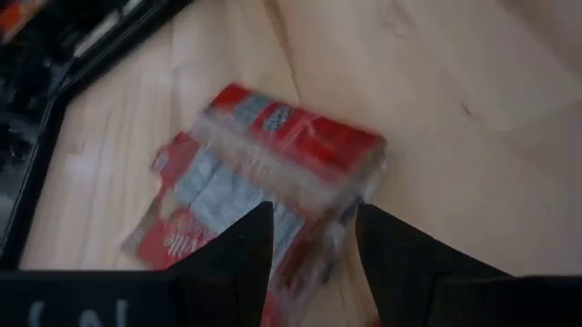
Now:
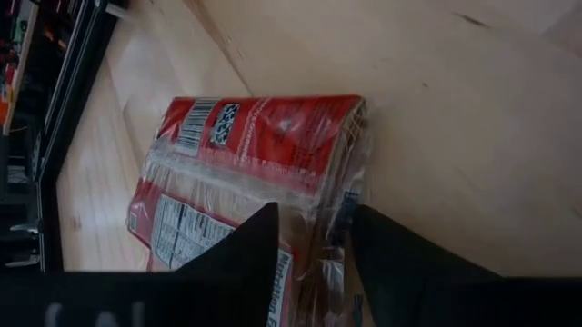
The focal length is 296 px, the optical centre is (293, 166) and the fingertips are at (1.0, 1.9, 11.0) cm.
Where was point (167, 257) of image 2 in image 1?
[190, 198]
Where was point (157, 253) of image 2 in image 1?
[181, 191]
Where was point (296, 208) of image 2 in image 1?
[320, 192]
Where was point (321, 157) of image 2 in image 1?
[349, 165]
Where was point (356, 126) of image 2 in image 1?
[378, 154]
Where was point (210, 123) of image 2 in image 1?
[264, 114]
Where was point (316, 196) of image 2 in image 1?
[337, 190]
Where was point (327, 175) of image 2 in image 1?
[349, 178]
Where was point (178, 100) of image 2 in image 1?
[236, 86]
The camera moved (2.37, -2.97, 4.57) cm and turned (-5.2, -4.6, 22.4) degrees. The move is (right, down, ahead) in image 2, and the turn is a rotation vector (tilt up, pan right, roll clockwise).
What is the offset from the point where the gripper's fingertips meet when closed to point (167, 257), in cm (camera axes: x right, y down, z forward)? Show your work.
Same point in image 1: (190, 198)
Lens distortion: small
Without the rotation = (190, 198) rotated by (5.2, 4.6, -22.4) degrees = (230, 202)
Shift in x = 230 - 167 = 63 px
Pixels from centre = 230 - 293 = -63 px
Depth = (focal length × move right - pixels from centre × move ahead) / shift = (296 × 2.37 - (-63) × 4.57) / 63 = (701.52 - (-287.91)) / 63 = 989.43 / 63 = 15.7 cm
Right of the camera = (x - centre x) × depth / focal length = (167 - 293) × 15.7 / 296 = -6.7 cm
Down from the camera = (y - centre y) × depth / focal length = (257 - 166) × 15.7 / 296 = 4.8 cm
Offset = (right, down, depth) - fingertips = (-6.7, 4.8, 15.7) - (1.0, 1.9, 11.0) = (-7.7, 2.9, 4.7) cm
Between the fingers? no
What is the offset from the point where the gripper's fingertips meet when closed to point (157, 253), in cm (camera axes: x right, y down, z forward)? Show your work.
Same point in image 1: (181, 191)
Lens distortion: small
Without the rotation = (181, 191) rotated by (5.2, 4.6, -22.4) degrees = (220, 199)
Shift in x = 220 - 157 = 63 px
Pixels from centre = 220 - 293 = -73 px
Depth = (focal length × move right - pixels from centre × move ahead) / shift = (296 × 2.37 - (-73) × 4.57) / 63 = (701.52 - (-333.61)) / 63 = 1035.13 / 63 = 16.4 cm
Right of the camera = (x - centre x) × depth / focal length = (157 - 293) × 16.4 / 296 = -7.5 cm
Down from the camera = (y - centre y) × depth / focal length = (253 - 166) × 16.4 / 296 = 4.8 cm
Offset = (right, down, depth) - fingertips = (-7.5, 4.8, 16.4) - (1.0, 1.9, 11.0) = (-8.5, 2.9, 5.4) cm
Between the fingers? no
